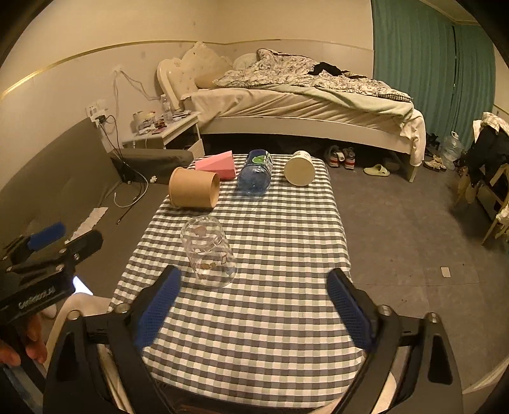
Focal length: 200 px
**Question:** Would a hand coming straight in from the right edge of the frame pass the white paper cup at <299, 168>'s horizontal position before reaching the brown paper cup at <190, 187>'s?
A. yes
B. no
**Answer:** A

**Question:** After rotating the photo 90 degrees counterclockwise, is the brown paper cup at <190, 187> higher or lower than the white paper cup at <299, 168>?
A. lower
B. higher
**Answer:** A

